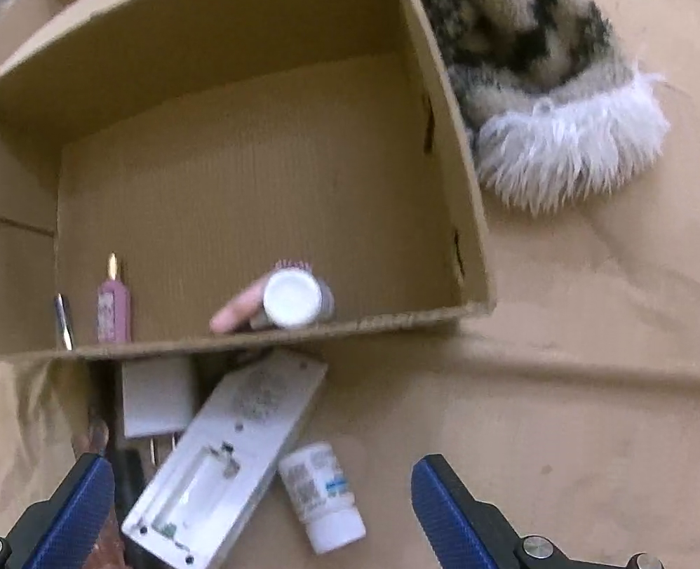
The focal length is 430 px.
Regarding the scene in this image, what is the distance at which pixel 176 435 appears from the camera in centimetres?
20.1

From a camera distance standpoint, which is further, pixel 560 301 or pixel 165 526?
pixel 560 301

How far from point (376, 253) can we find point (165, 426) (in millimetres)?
144

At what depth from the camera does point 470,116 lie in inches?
9.70

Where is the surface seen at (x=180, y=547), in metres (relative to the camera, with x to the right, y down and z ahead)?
(-0.068, 0.109, 0.145)

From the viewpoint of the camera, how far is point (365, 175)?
24.6cm

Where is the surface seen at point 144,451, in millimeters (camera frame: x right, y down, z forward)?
(-112, 91, 206)

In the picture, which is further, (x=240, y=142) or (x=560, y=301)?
(x=240, y=142)

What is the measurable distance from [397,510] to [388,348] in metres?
0.080

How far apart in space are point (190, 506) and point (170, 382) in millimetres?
71

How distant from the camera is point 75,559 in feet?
0.215

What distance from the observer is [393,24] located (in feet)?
0.743

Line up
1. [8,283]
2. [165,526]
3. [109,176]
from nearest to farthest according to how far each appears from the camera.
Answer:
[165,526] < [8,283] < [109,176]

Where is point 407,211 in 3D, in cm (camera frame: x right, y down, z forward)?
(3.3, -4.1, 23.9)

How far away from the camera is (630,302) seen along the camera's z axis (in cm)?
20.8

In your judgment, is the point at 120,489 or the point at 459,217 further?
the point at 120,489

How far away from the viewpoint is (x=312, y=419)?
204 millimetres

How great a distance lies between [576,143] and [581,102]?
0.115 feet

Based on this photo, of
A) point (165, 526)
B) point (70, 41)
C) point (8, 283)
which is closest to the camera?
point (165, 526)

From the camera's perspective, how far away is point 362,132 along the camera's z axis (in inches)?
9.82

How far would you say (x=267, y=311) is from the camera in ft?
0.641

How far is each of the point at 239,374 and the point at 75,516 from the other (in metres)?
0.134

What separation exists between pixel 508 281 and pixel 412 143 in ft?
0.311
